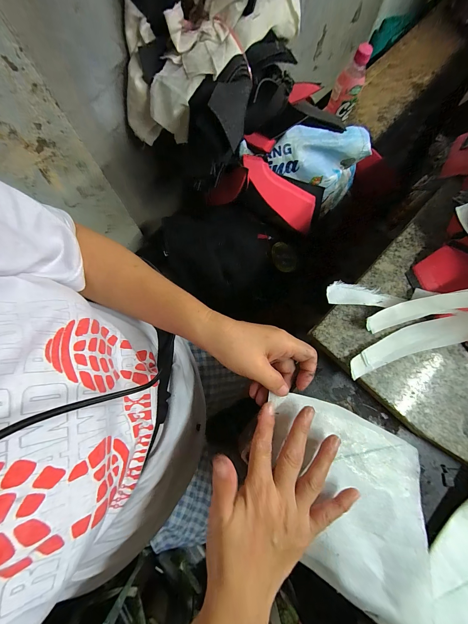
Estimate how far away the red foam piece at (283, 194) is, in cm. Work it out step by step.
Edge pixels: (242, 163), (313, 214)
Physical size ≈ 16.5 cm
Size in pixels = √((313 − 242)² + (214 − 163)²) = 87 px
Focal length ≈ 240 px
Distance from the camera = focal length × physical size / size in pixels = 240 × 16.5 / 87 = 45.5 cm
